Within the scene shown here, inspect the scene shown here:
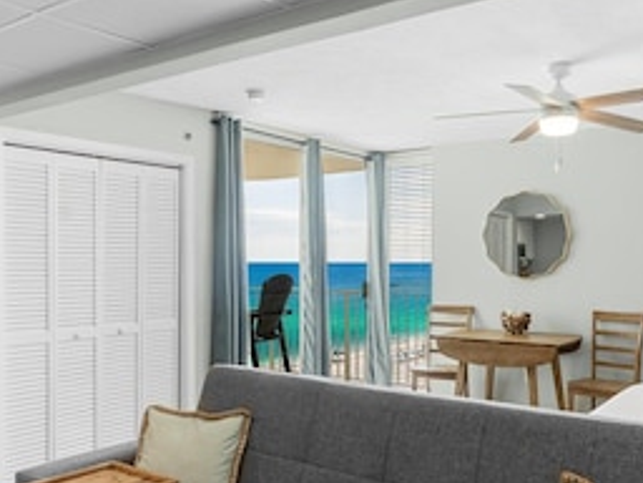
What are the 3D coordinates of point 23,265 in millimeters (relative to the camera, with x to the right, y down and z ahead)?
(-1664, 143, 4155)

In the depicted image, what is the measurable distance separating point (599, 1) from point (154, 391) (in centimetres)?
351

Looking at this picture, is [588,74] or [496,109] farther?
[496,109]

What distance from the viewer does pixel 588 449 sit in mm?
1882

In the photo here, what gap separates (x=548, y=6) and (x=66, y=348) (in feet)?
10.6

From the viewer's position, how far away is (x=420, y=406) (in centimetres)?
227

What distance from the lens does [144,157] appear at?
4.65m

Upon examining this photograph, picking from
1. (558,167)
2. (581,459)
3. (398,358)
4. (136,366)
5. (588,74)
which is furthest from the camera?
(398,358)

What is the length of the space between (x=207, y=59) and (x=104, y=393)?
265 cm

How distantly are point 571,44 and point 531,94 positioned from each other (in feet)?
1.00

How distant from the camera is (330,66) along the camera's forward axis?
397 centimetres

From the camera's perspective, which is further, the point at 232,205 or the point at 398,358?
the point at 398,358

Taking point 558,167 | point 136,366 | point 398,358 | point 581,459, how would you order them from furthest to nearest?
point 398,358, point 558,167, point 136,366, point 581,459

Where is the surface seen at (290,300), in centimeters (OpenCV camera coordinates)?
(-24, 50, 594)

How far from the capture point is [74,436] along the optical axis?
4402 mm

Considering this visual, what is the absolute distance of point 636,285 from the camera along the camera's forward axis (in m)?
5.38

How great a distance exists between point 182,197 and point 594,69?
8.83 feet

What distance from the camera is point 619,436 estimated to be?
186cm

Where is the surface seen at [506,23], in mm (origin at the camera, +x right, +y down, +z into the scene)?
(831, -962, 3199)

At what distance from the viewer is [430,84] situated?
427 cm

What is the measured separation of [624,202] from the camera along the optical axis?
5.44 metres

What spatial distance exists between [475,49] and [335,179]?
352cm
